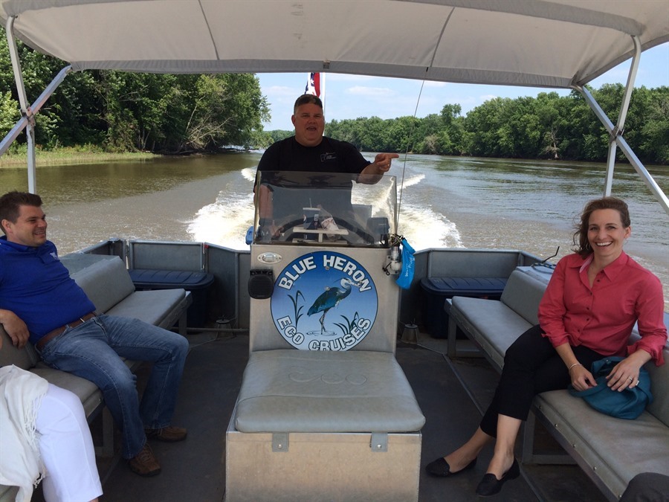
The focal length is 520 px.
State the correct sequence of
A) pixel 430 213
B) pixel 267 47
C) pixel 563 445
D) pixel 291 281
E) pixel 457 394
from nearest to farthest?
pixel 563 445, pixel 291 281, pixel 457 394, pixel 267 47, pixel 430 213

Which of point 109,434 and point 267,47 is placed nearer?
point 109,434

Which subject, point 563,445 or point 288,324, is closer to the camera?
point 563,445

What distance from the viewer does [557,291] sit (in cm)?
236

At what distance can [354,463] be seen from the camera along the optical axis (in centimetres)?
192

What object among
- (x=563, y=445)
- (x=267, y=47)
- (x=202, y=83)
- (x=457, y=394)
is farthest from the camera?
(x=202, y=83)

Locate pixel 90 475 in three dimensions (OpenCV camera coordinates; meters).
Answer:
(-0.84, 0.78, 1.81)

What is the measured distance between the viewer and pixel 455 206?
18016 mm

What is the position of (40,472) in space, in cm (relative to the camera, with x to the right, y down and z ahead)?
(-98, 74, 175)

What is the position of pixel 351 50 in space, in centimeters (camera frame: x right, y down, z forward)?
(12, -149, 391)

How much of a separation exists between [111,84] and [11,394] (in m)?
33.8

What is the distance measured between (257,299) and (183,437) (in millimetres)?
807

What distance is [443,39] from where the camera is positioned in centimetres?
365

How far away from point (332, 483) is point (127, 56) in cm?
343

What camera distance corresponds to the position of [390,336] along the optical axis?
257 centimetres

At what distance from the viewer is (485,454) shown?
8.48ft

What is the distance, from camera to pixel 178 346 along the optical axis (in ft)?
8.47

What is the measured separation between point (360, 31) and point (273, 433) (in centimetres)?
278

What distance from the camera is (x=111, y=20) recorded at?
10.8 feet

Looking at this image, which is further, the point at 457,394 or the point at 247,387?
the point at 457,394

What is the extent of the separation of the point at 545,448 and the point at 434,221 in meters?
9.96

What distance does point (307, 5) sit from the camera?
3.19 metres

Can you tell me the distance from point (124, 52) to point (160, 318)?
2.09m
